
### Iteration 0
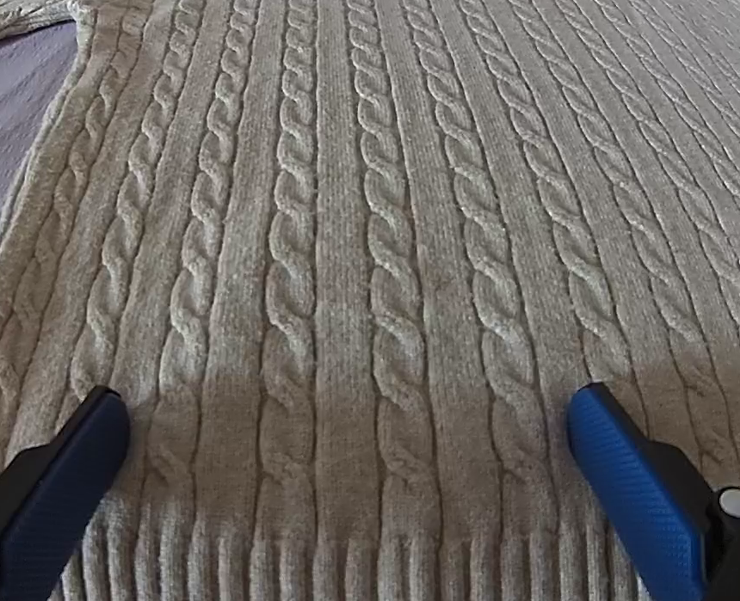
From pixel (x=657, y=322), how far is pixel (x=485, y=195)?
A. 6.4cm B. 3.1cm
A. 6.4cm
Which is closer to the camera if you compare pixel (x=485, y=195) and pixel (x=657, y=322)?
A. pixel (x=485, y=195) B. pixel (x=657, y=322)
B. pixel (x=657, y=322)

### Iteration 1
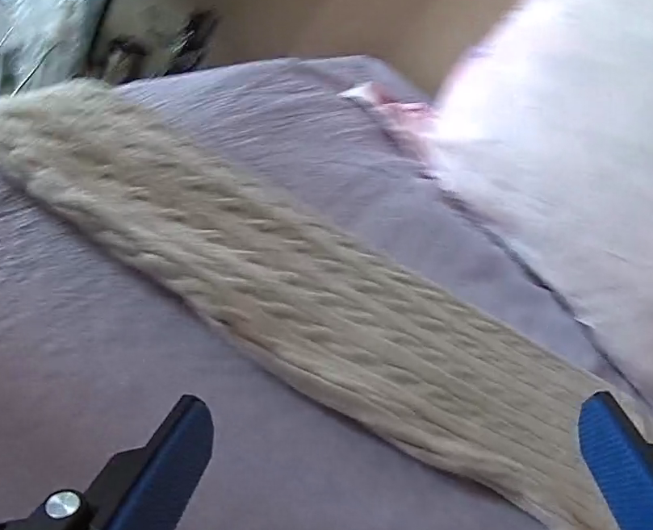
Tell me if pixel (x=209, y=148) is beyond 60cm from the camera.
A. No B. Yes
A. No
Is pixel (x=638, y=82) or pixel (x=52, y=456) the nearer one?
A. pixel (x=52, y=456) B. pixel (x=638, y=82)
A. pixel (x=52, y=456)
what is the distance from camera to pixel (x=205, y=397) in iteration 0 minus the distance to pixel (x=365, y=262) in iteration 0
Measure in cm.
-2.3cm
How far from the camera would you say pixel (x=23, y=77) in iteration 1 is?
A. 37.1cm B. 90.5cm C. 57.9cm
C. 57.9cm
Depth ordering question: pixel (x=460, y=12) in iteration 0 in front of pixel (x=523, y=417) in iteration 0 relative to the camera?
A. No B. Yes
A. No
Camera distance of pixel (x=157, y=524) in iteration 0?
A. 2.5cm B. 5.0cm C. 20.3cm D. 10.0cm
D. 10.0cm
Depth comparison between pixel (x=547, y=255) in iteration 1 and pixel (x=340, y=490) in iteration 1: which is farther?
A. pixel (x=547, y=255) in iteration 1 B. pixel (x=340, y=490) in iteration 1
A. pixel (x=547, y=255) in iteration 1
